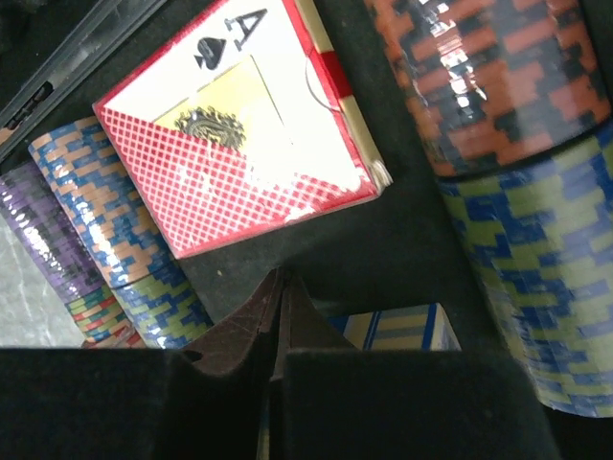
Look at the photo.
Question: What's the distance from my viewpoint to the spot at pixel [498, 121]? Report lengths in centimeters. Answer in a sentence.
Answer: The spot at pixel [498, 121] lies at roughly 8 cm from the camera.

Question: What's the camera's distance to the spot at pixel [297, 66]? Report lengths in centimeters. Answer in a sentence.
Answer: The estimated depth of the spot at pixel [297, 66] from the camera is 11 cm.

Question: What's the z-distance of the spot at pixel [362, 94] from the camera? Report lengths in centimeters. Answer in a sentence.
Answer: Along the camera's viewing axis, the spot at pixel [362, 94] is 11 cm out.

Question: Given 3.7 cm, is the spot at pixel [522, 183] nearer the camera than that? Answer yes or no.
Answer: No.

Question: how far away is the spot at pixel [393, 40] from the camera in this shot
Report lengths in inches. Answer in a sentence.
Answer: Along the camera's viewing axis, the spot at pixel [393, 40] is 4 in out.

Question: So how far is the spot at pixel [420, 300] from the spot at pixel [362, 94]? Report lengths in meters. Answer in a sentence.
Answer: The actual distance between the spot at pixel [420, 300] and the spot at pixel [362, 94] is close to 0.06 m.

